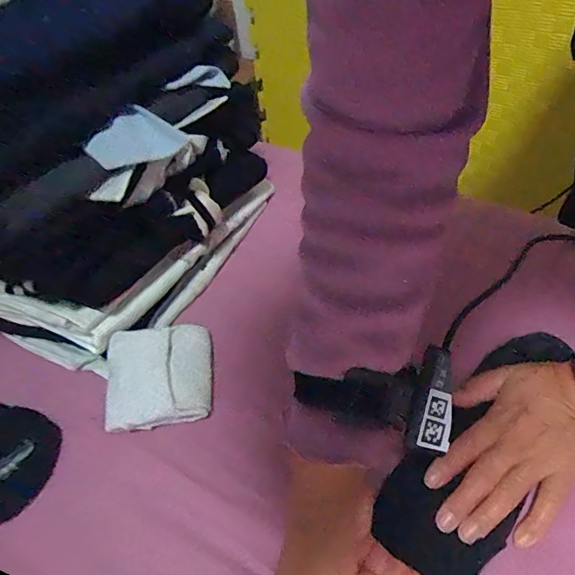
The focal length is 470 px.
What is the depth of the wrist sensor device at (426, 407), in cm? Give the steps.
Opposite edges: (435, 346), (427, 451)
Physical span ≈ 7.0 cm
Span in pixels = √((435 − 427)² + (451 − 346)²) = 105 px
Depth = focal length × physical span / span in pixels = 470 × 7.0 / 105 = 31.3 cm
